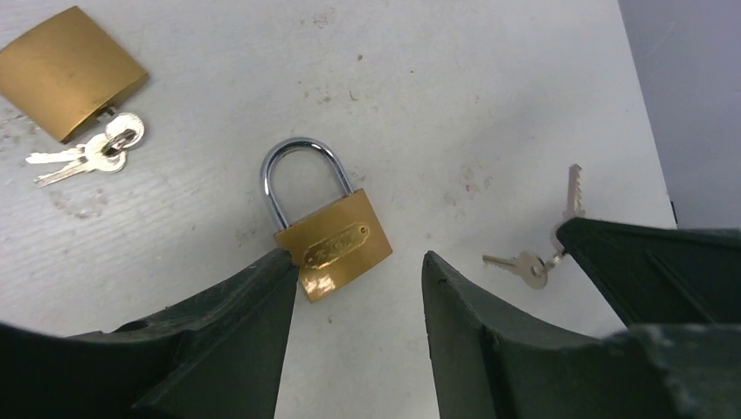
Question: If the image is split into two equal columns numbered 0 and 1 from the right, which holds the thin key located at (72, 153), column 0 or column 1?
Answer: column 1

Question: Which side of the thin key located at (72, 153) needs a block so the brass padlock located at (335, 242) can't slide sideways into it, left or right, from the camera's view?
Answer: right

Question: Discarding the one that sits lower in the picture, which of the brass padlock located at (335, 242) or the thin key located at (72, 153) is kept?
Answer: the thin key

